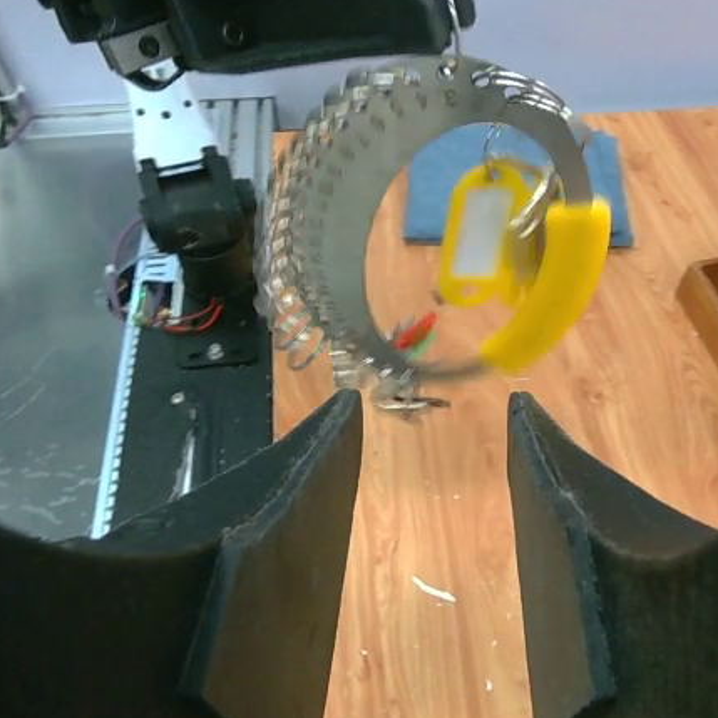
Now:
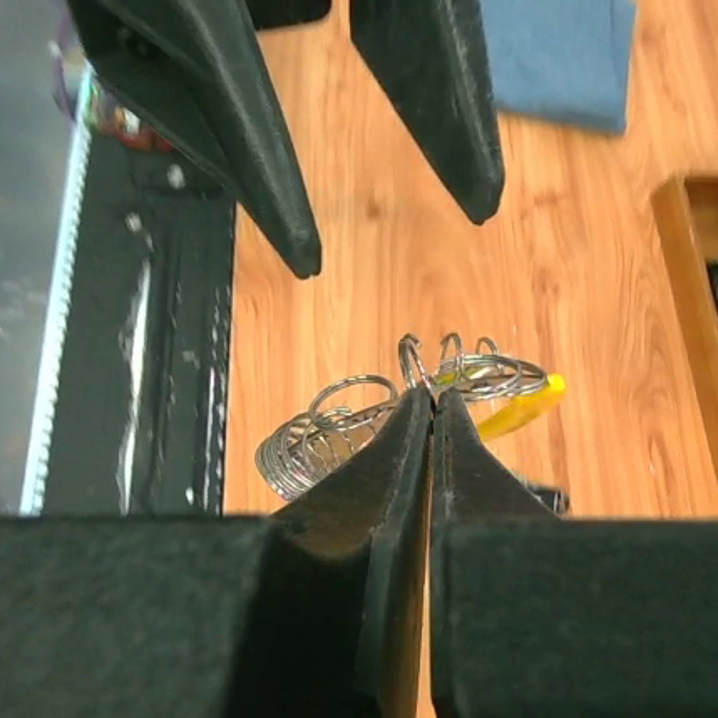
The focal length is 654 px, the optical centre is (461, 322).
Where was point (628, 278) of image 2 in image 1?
[672, 373]
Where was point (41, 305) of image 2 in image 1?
[92, 487]
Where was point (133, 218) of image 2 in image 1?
[177, 396]
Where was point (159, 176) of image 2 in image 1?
[200, 355]
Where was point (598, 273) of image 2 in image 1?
[639, 373]
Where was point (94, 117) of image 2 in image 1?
[142, 315]
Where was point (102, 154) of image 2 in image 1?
[149, 345]
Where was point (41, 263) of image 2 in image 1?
[92, 450]
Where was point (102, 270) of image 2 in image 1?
[149, 447]
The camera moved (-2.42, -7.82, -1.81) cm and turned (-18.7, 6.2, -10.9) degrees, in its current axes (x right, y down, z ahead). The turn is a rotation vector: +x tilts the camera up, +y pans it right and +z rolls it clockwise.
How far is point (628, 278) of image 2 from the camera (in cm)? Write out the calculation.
Match in image 1: (672, 373)
Lens distortion: small
Without the rotation = (672, 373) rotated by (18.7, -6.2, 10.9) degrees = (606, 191)
Parallax in y = 191 - 278 = -87 px
Pixels from centre = 191 - 322 = -131 px
Depth = (focal length * move down - pixels from centre * move ahead) / parallax = (654 * (-7.82) - (-131) * (-1.81)) / (-87) = (-5114.28 - 237.11) / (-87) = -5351.39 / (-87) = 61.5 cm
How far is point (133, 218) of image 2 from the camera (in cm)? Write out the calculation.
Match in image 1: (177, 396)
Lens distortion: small
Without the rotation = (177, 396) rotated by (18.7, -6.2, 10.9) degrees = (89, 111)
Parallax in y = 111 - 218 = -107 px
Pixels from centre = 111 - 322 = -211 px
Depth = (focal length * move down - pixels from centre * move ahead) / parallax = (654 * (-7.82) - (-211) * (-1.81)) / (-107) = (-5114.28 - 381.91) / (-107) = -5496.19 / (-107) = 51.4 cm
